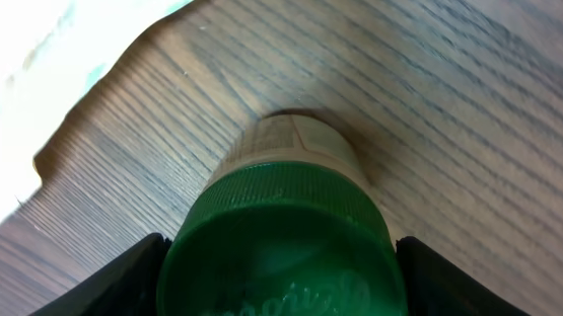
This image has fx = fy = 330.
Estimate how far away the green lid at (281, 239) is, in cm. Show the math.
Real size: about 5.1 cm
Edges: (174, 239), (389, 239)
Apparent size = 389 - 174 = 215 px
Depth = focal length * real size / apparent size = 330 * 5.1 / 215 = 7.8 cm
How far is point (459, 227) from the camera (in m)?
0.161
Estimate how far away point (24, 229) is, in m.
0.211
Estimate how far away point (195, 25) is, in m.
0.158
